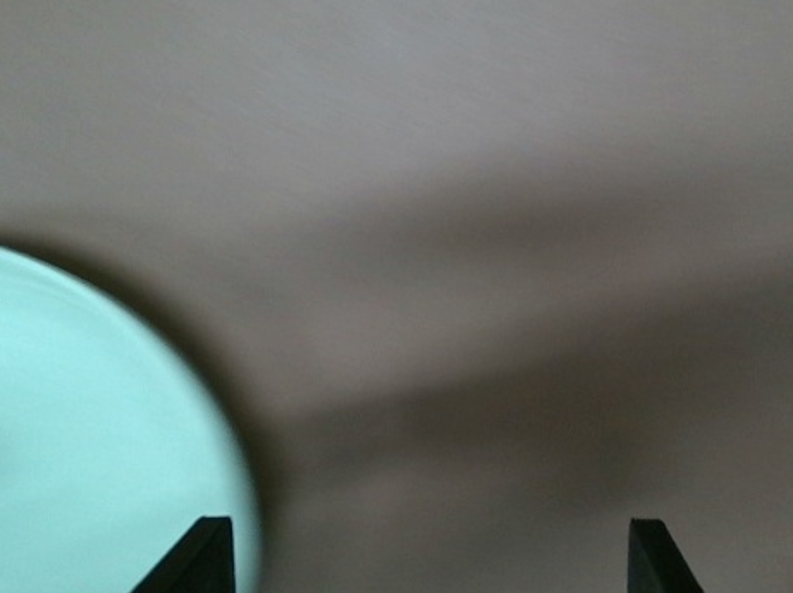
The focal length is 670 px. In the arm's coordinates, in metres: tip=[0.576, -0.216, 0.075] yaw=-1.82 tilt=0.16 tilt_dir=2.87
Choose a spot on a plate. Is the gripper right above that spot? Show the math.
Plate: at (57, 428)
Spot straight below the gripper: (447, 393)
Offset right in the picture ≈ -0.144 m
Offset up in the picture ≈ -0.010 m
Picture right, in the arm's axes = (cos(yaw), sin(yaw)) = (cos(-1.82), sin(-1.82)) = (-0.247, -0.969)
Picture up, in the arm's axes = (-sin(yaw), cos(yaw)) = (0.969, -0.247)
Move = offset right * picture right + offset up * picture up = -0.144 * (-0.247, -0.969) + (-0.010) * (0.969, -0.247) = (0.026, 0.142) m
Goal = tip + move = (0.576, -0.216) + (0.026, 0.142) = (0.602, -0.074) m
Length of the move = sqrt(0.026^2 + 0.142^2) = 0.144 m
Lined up (within 0.02 m)? 0.144 >= 0.02, so no
